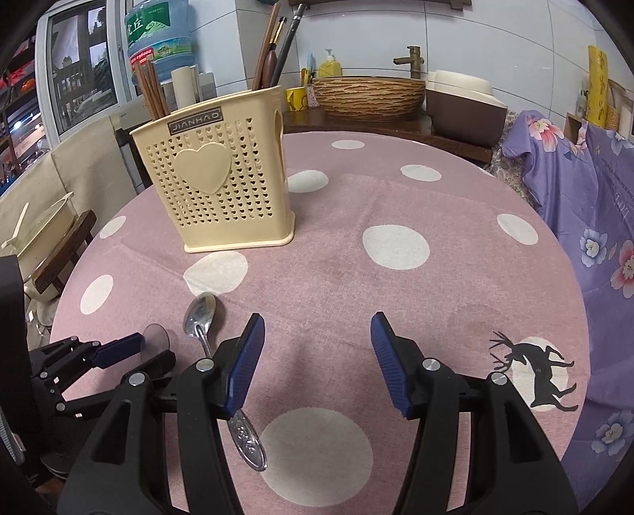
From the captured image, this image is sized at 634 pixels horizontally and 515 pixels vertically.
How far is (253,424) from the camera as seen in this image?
0.12 meters

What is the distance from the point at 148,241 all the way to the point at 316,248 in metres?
0.24

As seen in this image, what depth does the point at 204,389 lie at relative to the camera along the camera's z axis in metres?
0.06

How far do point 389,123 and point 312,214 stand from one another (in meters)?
0.52

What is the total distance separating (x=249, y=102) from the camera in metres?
0.15

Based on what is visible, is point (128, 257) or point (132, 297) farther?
point (128, 257)

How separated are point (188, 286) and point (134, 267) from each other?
0.361 ft

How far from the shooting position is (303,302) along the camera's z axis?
19.6 centimetres

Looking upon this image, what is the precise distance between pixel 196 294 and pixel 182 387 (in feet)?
0.54

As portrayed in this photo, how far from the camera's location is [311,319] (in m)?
0.18

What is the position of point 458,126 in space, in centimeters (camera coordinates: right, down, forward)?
(34.8, -31.9, 46.8)

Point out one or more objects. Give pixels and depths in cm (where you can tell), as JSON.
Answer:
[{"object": "metal spoon", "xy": [200, 311], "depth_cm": 18.4}, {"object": "clear spoon", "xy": [157, 335]}, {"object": "woven basin", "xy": [369, 95], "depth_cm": 55.6}, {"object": "purple floral cloth", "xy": [587, 206]}]

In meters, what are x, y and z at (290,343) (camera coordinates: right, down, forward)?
(-0.020, 0.064, 0.169)

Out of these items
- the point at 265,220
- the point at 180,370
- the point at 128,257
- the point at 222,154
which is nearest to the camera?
the point at 180,370

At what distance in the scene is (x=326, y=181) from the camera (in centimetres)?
35.0

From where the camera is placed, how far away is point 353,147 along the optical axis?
0.46 m

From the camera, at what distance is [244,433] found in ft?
0.39
